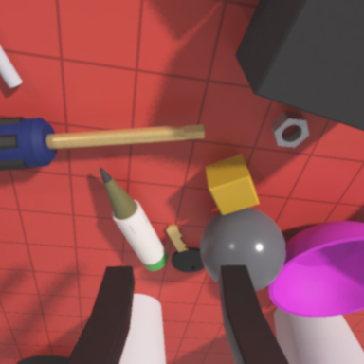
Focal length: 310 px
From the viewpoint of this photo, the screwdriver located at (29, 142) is 143mm away.
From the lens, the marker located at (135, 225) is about 190mm away.
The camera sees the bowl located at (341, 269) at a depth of 243mm.
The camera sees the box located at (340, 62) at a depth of 104mm.
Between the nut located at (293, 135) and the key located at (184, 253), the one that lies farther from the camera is the key.
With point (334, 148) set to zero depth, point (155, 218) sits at 32mm.
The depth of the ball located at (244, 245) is 169mm.
